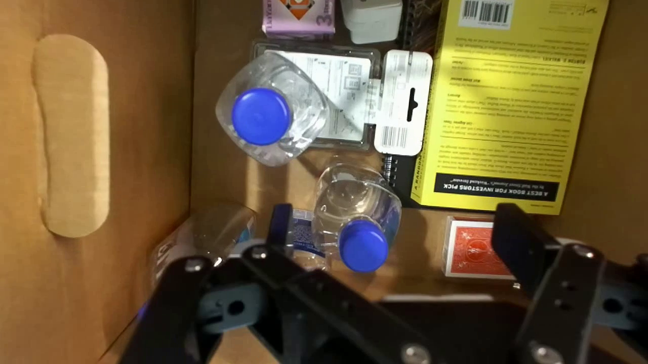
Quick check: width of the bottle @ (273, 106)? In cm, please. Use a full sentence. Width-wise, the bottle @ (273, 106) comes in at 6.3 cm.
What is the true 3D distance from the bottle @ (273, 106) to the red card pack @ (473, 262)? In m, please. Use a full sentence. The distance from the bottle @ (273, 106) to the red card pack @ (473, 262) is 0.309 m.
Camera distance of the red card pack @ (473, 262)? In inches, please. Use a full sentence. Seen from the camera, the red card pack @ (473, 262) lies at a depth of 15.7 in.
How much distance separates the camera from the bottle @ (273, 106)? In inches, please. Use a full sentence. From where the picture was taken, the bottle @ (273, 106) is about 7.3 in away.
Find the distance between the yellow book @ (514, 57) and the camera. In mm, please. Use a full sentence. The depth of the yellow book @ (514, 57) is 335 mm.
